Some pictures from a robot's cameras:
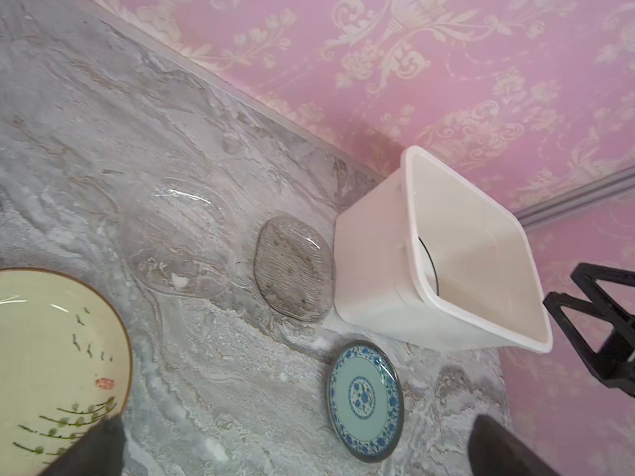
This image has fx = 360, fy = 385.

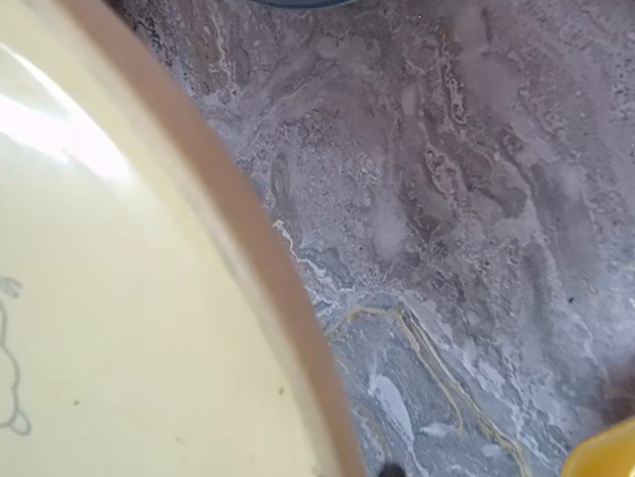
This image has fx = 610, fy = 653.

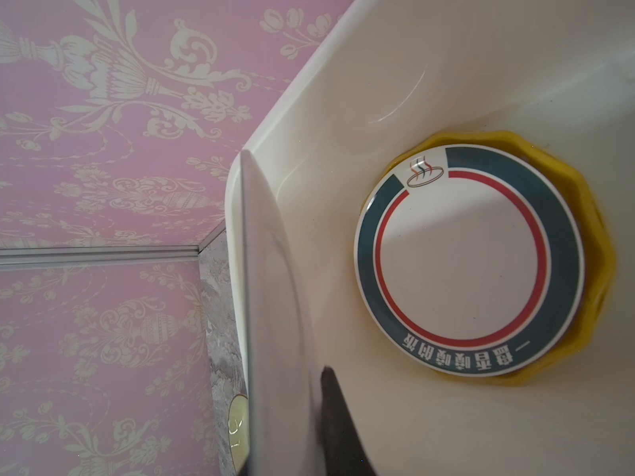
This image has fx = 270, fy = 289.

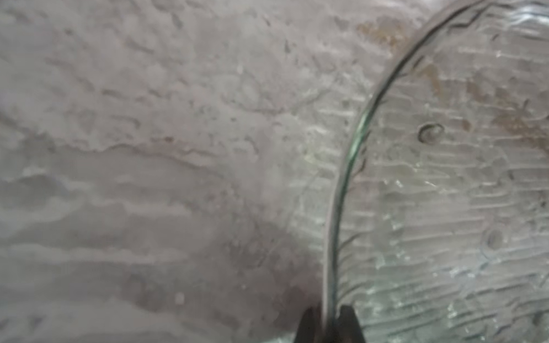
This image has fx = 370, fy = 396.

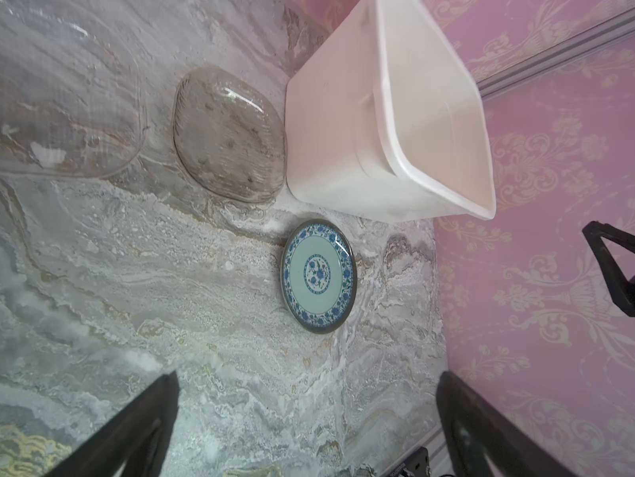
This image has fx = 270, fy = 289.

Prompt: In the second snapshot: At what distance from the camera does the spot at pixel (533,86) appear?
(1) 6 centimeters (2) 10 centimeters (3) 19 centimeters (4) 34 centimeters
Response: (3)

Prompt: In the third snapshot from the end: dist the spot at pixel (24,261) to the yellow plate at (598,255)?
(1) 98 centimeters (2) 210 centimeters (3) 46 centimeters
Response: (1)

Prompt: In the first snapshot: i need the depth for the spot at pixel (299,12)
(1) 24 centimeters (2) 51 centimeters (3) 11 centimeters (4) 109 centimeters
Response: (2)

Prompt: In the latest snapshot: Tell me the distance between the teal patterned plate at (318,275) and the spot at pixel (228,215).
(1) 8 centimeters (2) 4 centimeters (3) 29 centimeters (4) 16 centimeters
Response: (4)

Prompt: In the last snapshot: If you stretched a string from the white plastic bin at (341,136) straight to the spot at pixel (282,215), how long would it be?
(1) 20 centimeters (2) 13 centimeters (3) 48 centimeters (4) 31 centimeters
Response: (2)

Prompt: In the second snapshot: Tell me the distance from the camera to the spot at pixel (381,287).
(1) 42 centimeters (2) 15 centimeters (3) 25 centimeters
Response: (3)

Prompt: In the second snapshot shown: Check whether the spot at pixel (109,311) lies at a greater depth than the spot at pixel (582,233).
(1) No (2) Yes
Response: (1)

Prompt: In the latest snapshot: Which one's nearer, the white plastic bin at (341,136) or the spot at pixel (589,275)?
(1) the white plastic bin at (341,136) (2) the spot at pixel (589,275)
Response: (1)

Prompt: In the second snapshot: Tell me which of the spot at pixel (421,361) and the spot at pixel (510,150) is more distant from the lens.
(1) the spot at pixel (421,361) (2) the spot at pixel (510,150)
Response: (1)

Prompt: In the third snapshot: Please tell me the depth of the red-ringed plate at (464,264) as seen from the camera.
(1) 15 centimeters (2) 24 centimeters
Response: (2)

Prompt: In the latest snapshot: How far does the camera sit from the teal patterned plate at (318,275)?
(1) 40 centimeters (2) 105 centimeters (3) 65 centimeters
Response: (1)

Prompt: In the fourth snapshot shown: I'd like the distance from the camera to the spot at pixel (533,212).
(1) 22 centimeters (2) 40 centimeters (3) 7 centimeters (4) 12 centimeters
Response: (4)

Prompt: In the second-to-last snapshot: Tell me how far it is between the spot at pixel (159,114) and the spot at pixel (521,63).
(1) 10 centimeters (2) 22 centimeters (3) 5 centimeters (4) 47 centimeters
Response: (1)

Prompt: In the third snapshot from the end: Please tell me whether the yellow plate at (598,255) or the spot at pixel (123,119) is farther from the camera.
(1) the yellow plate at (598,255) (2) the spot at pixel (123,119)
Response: (2)

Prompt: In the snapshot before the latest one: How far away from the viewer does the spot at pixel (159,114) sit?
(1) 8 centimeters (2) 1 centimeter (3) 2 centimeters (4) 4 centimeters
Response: (1)

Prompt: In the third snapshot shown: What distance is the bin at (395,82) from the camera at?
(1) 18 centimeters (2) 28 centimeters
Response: (1)

